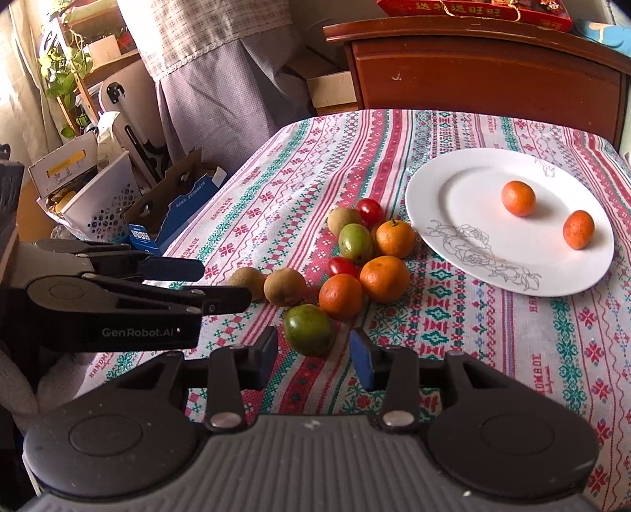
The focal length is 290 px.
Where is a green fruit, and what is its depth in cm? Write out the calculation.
Location: (307, 326)
Endpoints: (301, 304), (314, 356)
Apparent size = √((314 - 301)² + (356 - 304)²) = 54 px
Actual size ≈ 3.2 cm
Distance from the camera = focal length · actual size / apparent size = 290 · 3.2 / 54 = 17.2 cm
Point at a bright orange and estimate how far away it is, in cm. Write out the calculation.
Location: (384, 278)
Endpoints: (376, 257), (394, 301)
Apparent size = √((394 - 376)² + (301 - 257)²) = 48 px
Actual size ≈ 3.1 cm
Distance from the camera = focal length · actual size / apparent size = 290 · 3.1 / 48 = 18.7 cm
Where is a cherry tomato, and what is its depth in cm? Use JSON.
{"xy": [371, 212], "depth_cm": 24.3}
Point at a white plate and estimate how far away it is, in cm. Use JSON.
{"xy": [456, 210], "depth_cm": 23.1}
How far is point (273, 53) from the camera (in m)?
0.489
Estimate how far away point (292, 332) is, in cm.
16.7
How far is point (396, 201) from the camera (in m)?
0.264
